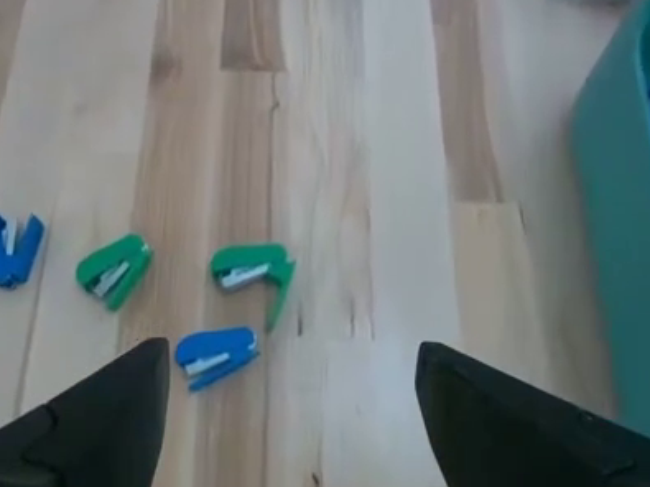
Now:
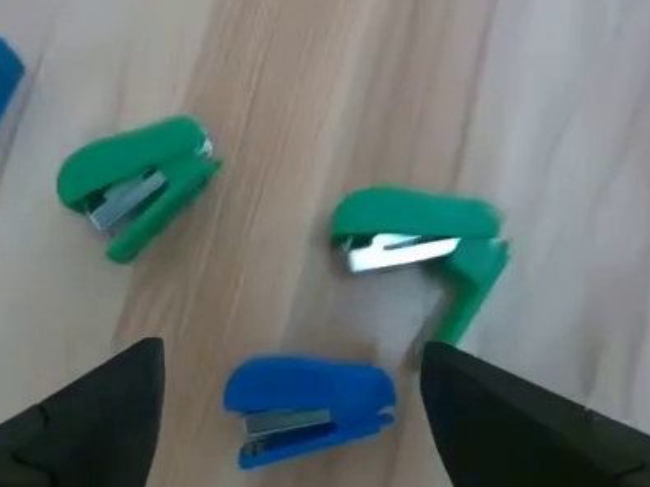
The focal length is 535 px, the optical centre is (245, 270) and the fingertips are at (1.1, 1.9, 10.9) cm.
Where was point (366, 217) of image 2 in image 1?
[225, 261]
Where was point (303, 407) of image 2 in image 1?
[214, 354]
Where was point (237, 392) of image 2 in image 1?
[181, 354]
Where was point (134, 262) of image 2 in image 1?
[119, 309]
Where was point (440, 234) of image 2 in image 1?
[260, 262]
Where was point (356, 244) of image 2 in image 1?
[224, 275]
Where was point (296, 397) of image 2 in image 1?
[210, 350]
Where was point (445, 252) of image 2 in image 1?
[265, 270]
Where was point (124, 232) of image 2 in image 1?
[112, 295]
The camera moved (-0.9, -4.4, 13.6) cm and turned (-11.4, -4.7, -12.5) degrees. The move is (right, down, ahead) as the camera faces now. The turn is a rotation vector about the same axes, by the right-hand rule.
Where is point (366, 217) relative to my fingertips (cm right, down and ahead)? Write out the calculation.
In image 1: (225, 261)
Lens distortion: small
Without the rotation = (225, 261) rotated by (11.4, 4.7, 12.5) degrees = (283, 154)
Disparity in x = 283 - 366 = -83 px
Pixels from centre = 283 - 245 = 38 px
Depth = (focal length · move right - pixels from centre · move ahead) / disparity = (535 · (-0.9) - 38 · 13.6) / (-83) = (-481.5 - 516.8) / (-83) = -998.3 / (-83) = 12.0 cm
Right of the camera = (x - centre x) · depth / focal length = (366 - 245) · 12.0 / 535 = 2.7 cm
Down from the camera = (y - centre y) · depth / focal length = (217 - 270) · 12.0 / 535 = -1.2 cm
From the fingertips = (right, down, depth) - fingertips = (2.7, -1.2, 12.0) - (1.1, 1.9, 10.9) = (1.6, -3.1, 1.1) cm
Is that point where the fingertips would close? no
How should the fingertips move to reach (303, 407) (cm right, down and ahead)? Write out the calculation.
In image 1: (214, 354)
Lens distortion: small
Without the rotation = (214, 354) rotated by (11.4, 4.7, 12.5) degrees = (252, 244)
Disparity in y = 244 - 407 = -163 px
Pixels from centre = 244 - 270 = -26 px
Depth = (focal length · move down - pixels from centre · move ahead) / disparity = (535 · (-4.4) - (-26) · 13.6) / (-163) = (-2354 - (-353.6)) / (-163) = -2000.4 / (-163) = 12.3 cm
Right of the camera = (x - centre x) · depth / focal length = (303 - 245) · 12.3 / 535 = 1.3 cm
Down from the camera = (y - centre y) · depth / focal length = (407 - 270) · 12.3 / 535 = 3.1 cm
From the fingertips = (right, down, depth) - fingertips = (1.3, 3.1, 12.3) - (1.1, 1.9, 10.9) = (0.2, 1.2, 1.4) cm
Is that point where the fingertips would close? maybe
